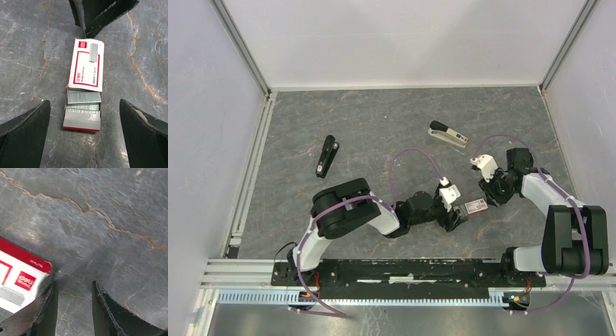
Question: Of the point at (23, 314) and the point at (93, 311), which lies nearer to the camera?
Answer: the point at (23, 314)

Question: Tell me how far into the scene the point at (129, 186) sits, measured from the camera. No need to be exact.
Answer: 13 centimeters

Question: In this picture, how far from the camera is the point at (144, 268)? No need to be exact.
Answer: 15 centimeters

